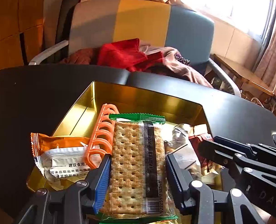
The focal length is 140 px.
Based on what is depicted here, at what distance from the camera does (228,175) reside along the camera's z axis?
0.234m

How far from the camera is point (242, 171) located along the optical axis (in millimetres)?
71

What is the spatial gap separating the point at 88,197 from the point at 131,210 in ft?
0.112

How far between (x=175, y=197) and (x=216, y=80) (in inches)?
57.12

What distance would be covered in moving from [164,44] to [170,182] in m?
1.007

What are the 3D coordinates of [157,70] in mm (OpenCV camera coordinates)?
(97, -208, 675)

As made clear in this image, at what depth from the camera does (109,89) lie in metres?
0.329

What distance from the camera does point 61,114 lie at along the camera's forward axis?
305mm

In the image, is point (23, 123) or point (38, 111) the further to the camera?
point (38, 111)

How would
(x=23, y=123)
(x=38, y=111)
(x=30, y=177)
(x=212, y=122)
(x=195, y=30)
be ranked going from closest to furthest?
1. (x=30, y=177)
2. (x=23, y=123)
3. (x=38, y=111)
4. (x=212, y=122)
5. (x=195, y=30)

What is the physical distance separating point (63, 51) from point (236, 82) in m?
1.404

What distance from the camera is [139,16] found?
2.735 feet

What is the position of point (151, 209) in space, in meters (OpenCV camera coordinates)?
(0.010, 0.070, 0.082)

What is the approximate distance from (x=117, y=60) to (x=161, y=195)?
678 mm

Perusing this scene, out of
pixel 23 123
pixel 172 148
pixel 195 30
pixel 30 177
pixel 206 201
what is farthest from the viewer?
pixel 195 30

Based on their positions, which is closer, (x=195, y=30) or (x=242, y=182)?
(x=242, y=182)

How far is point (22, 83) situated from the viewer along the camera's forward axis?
0.395 meters

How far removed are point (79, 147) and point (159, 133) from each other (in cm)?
10.9

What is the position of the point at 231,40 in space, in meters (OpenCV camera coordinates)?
(0.986, -0.780, 1.080)

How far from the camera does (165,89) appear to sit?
0.455m

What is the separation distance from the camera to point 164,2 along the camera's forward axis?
0.824 meters

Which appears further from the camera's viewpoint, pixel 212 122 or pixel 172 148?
pixel 212 122

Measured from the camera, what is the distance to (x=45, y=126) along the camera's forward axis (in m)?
0.270
